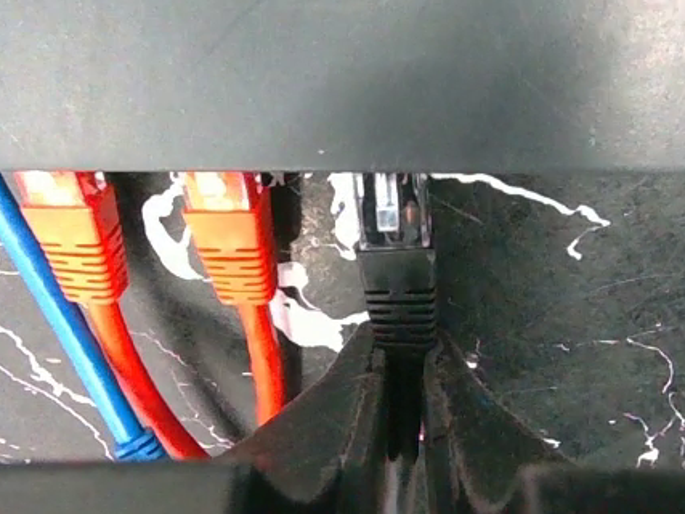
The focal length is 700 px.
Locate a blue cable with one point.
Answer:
(28, 269)

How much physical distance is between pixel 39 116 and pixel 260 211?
1.39 inches

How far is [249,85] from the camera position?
0.10m

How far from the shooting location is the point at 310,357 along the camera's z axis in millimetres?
157

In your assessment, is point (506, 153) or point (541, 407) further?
point (541, 407)

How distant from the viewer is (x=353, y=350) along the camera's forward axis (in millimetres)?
127

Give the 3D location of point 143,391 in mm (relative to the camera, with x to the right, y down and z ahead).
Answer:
(-40, 27, 147)

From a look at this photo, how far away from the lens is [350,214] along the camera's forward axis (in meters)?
0.14

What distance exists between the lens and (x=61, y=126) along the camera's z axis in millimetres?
103

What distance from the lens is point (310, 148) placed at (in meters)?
0.10

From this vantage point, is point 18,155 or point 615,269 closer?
point 18,155

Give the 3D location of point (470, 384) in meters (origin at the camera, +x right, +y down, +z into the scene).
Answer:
(0.020, 0.020, 0.108)

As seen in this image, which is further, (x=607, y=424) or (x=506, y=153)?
(x=607, y=424)

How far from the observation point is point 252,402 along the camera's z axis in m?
0.17

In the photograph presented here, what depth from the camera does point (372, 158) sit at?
9.9cm

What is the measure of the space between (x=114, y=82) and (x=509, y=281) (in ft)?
0.27

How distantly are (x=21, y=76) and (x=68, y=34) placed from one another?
10mm

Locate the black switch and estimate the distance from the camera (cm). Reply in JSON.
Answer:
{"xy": [456, 8], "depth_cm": 8.6}

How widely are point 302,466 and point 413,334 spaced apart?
0.05 m

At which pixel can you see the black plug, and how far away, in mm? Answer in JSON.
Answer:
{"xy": [400, 259], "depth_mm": 114}
